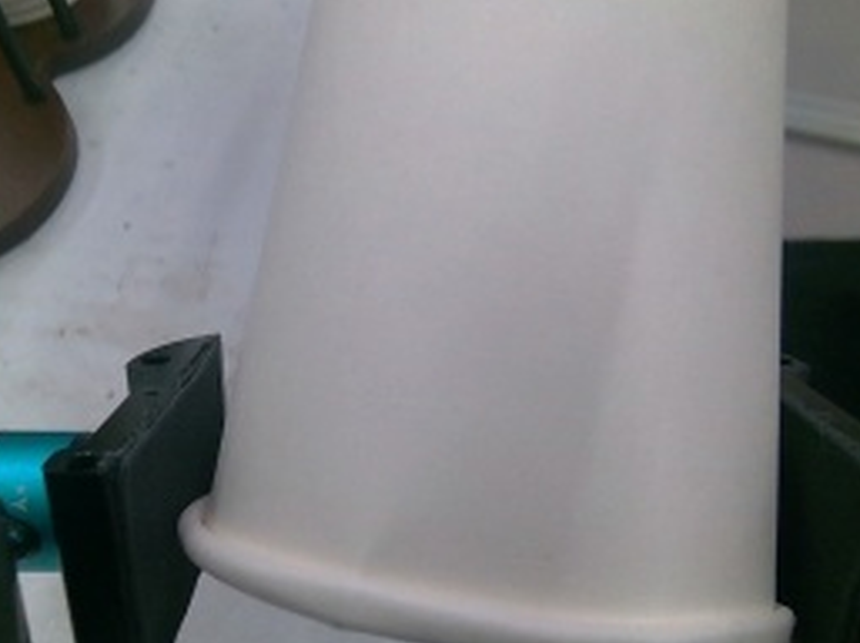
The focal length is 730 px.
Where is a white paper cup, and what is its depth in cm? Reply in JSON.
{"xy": [496, 483], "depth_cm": 6.8}
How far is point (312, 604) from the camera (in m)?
0.069
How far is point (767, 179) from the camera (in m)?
0.079
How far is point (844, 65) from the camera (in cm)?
131.5
